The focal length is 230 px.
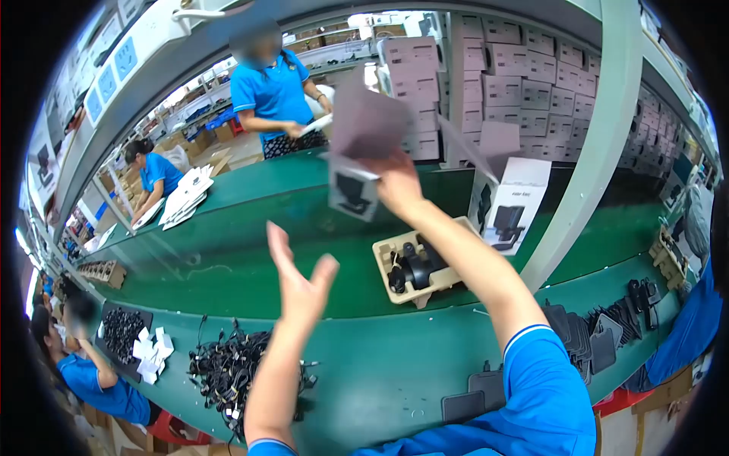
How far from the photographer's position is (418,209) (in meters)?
0.353

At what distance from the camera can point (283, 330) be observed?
291 mm

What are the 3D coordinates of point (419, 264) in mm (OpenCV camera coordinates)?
(93, 53, 476)

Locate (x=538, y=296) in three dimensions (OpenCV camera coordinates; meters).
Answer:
(0.408, 0.142, 0.463)

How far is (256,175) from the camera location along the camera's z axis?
1108mm

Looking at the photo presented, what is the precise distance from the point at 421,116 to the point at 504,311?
68.3 cm

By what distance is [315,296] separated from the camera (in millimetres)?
298

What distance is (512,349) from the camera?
220mm

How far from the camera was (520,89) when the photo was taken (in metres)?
0.561

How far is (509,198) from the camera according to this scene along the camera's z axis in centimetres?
40.7

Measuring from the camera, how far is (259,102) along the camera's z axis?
0.891 metres

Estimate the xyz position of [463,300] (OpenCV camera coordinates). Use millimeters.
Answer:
(206, 144, 501)

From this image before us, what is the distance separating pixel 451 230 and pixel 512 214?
214mm

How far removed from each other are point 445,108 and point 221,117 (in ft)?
14.532

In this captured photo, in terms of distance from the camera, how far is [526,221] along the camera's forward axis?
450 mm
